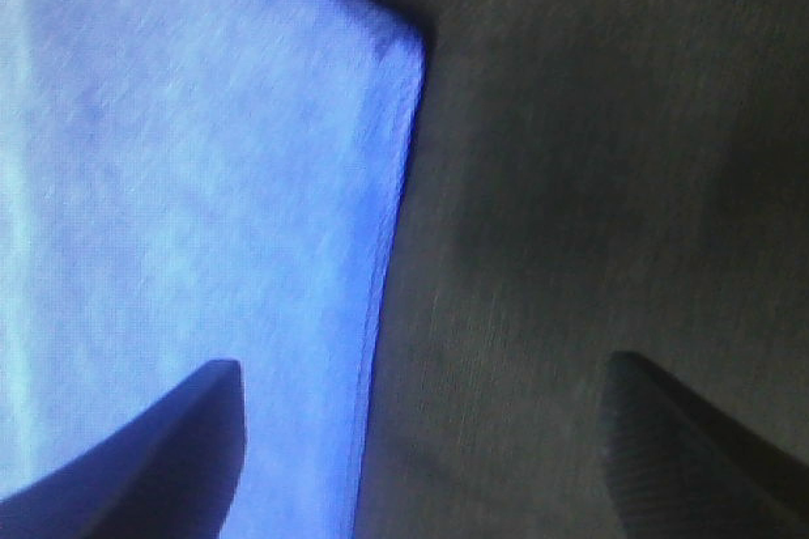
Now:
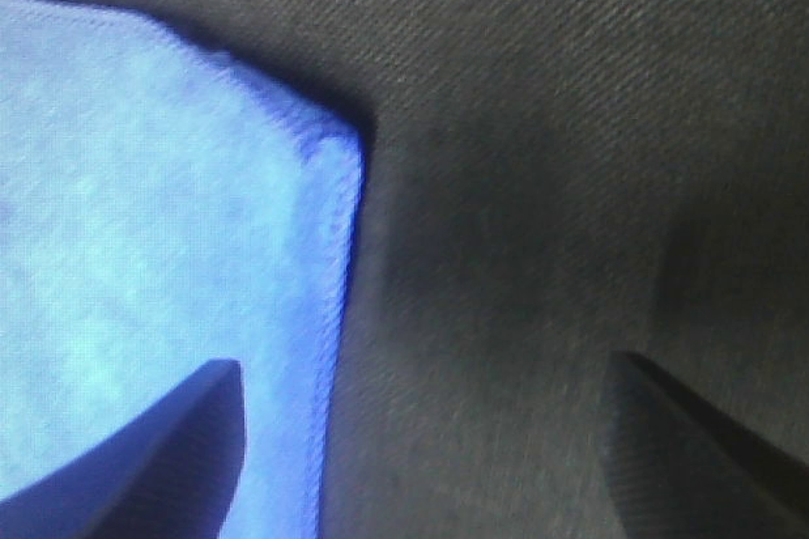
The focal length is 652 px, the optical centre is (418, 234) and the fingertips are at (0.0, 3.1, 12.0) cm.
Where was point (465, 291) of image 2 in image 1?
[511, 184]
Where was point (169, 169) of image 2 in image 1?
[250, 74]
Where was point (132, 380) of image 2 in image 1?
[208, 267]
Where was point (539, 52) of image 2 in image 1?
out of view
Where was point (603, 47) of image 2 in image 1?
out of view
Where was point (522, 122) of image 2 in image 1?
[566, 31]
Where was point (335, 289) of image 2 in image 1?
[394, 183]
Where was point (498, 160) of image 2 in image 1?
[544, 65]
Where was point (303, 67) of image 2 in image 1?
out of view
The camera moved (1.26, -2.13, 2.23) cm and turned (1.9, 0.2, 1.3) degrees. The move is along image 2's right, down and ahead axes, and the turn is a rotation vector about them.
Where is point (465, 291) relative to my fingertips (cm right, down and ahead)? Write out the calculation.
Same point in image 1: (511, 184)
Lens distortion: small
Without the rotation = (511, 184) rotated by (-1.9, -0.2, -1.3) degrees = (508, 204)
Disparity in y = 204 - 291 = -87 px
Pixels from centre = 204 - 234 = -30 px
Depth = (focal length * move down - pixels from centre * move ahead) / disparity = (652 * (-2.13) - (-30) * 2.23) / (-87) = (-1388.76 - (-66.9)) / (-87) = -1321.86 / (-87) = 15.2 cm
Right of the camera = (x - centre x) * depth / focal length = (465 - 418) * 15.2 / 652 = 1.1 cm
Down from the camera = (y - centre y) * depth / focal length = (291 - 234) * 15.2 / 652 = 1.3 cm
Offset = (right, down, depth) - fingertips = (1.1, 1.3, 15.2) - (0.0, 3.1, 12.0) = (1.1, -1.8, 3.2) cm
Would closing now pinch that exact spot? no
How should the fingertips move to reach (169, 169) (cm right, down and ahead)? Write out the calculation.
Same point in image 1: (250, 74)
Lens distortion: small
Without the rotation = (250, 74) rotated by (-1.9, -0.2, -1.3) degrees = (246, 100)
Disparity in x = 246 - 169 = 77 px
Pixels from centre = 246 - 418 = -172 px
Depth = (focal length * move right - pixels from centre * move ahead) / disparity = (652 * 1.26 - (-172) * 2.23) / 77 = (821.52 - (-383.56)) / 77 = 1205.08 / 77 = 15.7 cm
Right of the camera = (x - centre x) * depth / focal length = (169 - 418) * 15.7 / 652 = -6.0 cm
Down from the camera = (y - centre y) * depth / focal length = (169 - 234) * 15.7 / 652 = -1.6 cm
Offset = (right, down, depth) - fingertips = (-6.0, -1.6, 15.7) - (0.0, 3.1, 12.0) = (-6.0, -4.7, 3.7) cm
Would closing now pinch that exact spot? no
